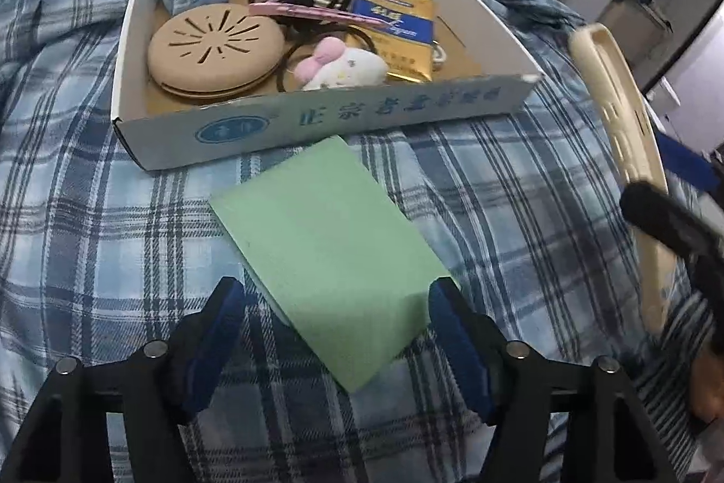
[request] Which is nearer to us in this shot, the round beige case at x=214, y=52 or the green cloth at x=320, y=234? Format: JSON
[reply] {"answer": "green cloth"}
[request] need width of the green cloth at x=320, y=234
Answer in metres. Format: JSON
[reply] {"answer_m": 0.094}
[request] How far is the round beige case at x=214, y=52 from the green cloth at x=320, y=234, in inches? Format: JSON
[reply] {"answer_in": 4.5}
